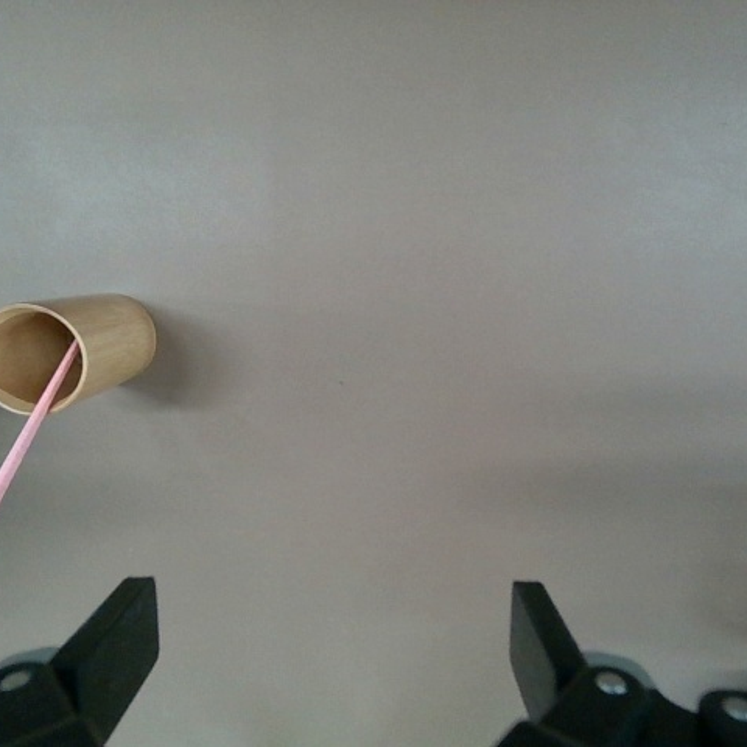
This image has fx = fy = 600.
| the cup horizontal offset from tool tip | 262 millimetres left |
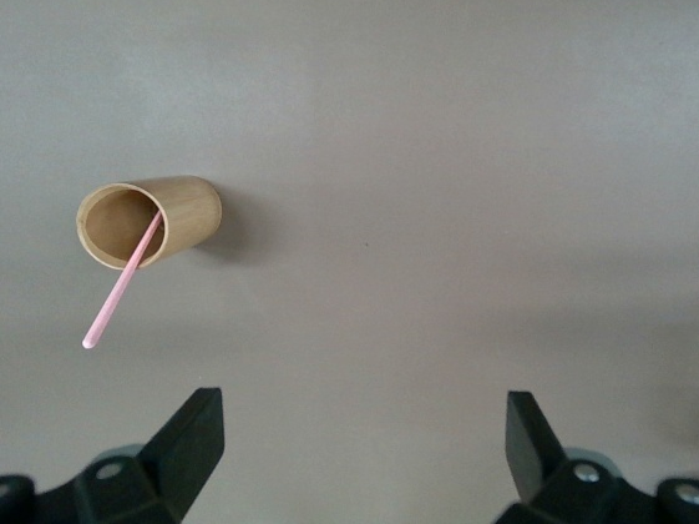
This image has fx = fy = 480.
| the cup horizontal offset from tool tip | 267 millimetres left |
